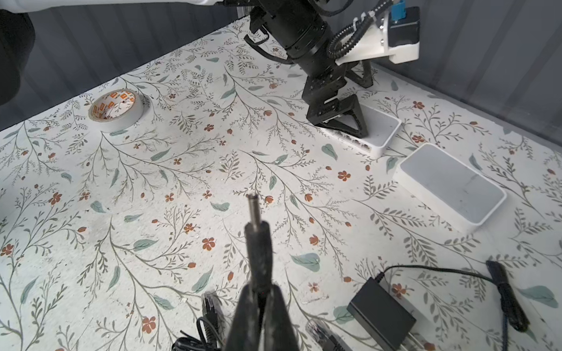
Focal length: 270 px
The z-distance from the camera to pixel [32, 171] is 41 centimeters.
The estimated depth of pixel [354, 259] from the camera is 32 centimeters.
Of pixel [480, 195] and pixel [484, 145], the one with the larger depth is pixel [484, 145].
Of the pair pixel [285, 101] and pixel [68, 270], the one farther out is pixel [285, 101].
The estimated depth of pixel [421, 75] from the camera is 51 centimeters.
